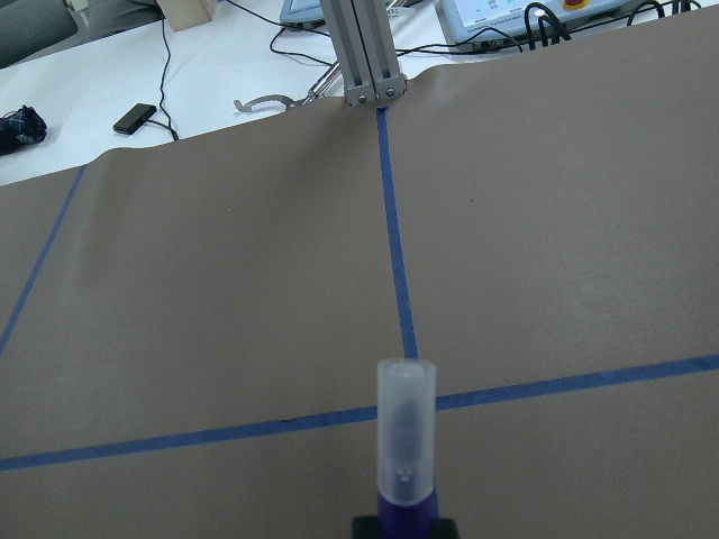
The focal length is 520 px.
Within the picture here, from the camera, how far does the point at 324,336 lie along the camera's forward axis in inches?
16.47

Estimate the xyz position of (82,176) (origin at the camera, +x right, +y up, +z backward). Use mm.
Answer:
(-357, 117, -667)

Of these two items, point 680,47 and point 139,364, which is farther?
point 680,47

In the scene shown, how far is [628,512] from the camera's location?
11.45 inches

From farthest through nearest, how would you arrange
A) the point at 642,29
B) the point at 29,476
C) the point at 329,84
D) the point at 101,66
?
the point at 101,66
the point at 329,84
the point at 642,29
the point at 29,476

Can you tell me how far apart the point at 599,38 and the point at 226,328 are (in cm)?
49.7

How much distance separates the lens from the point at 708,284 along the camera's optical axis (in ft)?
1.185

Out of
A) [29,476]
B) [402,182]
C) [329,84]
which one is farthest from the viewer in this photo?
[329,84]

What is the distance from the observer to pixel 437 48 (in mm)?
823

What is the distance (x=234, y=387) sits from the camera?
1.346 ft

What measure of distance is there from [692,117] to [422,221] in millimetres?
257

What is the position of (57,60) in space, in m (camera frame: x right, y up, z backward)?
(-0.709, 0.488, -1.212)

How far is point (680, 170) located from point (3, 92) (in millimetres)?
1345

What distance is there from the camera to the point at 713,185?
41.0 cm

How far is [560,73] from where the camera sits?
0.545 metres

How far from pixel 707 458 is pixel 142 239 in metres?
0.524

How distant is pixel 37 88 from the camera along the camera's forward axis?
1.141 meters

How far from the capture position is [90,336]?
1.596ft

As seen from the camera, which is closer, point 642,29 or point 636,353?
point 636,353

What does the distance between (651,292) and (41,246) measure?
0.620 meters

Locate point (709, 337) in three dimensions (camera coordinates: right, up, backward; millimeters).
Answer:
(229, -46, -339)

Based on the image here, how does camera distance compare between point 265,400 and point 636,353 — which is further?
point 265,400

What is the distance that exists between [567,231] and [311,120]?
0.328 metres
